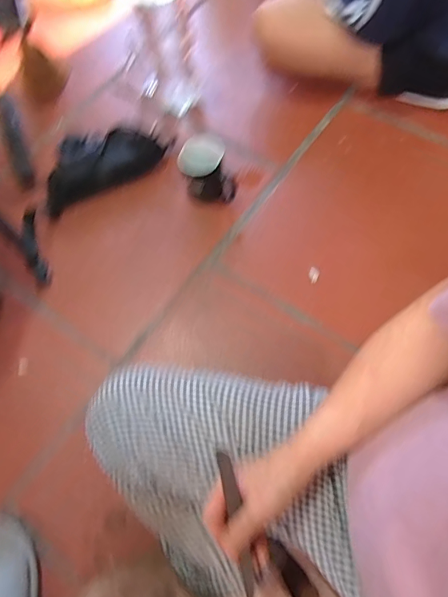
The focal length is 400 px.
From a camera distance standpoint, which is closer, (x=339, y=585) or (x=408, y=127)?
(x=339, y=585)

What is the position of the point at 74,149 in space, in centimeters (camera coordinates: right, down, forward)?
(-31.7, -31.5, 84.5)

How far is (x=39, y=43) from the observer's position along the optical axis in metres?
0.923

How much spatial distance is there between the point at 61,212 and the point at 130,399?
0.476 meters

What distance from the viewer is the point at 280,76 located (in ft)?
2.936

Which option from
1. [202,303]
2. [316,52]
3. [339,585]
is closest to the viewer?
[339,585]

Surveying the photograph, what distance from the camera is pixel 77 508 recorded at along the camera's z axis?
617mm

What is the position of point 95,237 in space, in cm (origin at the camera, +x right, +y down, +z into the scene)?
(-25.8, -12.1, 80.0)

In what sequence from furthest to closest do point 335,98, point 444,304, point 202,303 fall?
1. point 335,98
2. point 202,303
3. point 444,304

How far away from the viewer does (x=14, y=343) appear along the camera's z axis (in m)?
0.713

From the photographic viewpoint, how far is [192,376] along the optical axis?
1.661 feet

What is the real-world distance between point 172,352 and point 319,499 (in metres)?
0.349

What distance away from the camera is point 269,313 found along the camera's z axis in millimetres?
727

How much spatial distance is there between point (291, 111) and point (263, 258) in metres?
0.387

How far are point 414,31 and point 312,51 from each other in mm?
189

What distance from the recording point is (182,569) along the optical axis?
511 mm

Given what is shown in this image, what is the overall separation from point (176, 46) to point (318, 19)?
0.279m

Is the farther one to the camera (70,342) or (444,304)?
(70,342)

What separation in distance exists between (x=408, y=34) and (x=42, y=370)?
90.8 cm

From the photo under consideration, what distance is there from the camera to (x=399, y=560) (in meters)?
0.294

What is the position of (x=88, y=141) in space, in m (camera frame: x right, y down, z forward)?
(-0.291, -0.338, 0.859)

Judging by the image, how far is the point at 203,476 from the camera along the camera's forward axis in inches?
17.93

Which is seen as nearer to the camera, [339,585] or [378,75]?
[339,585]
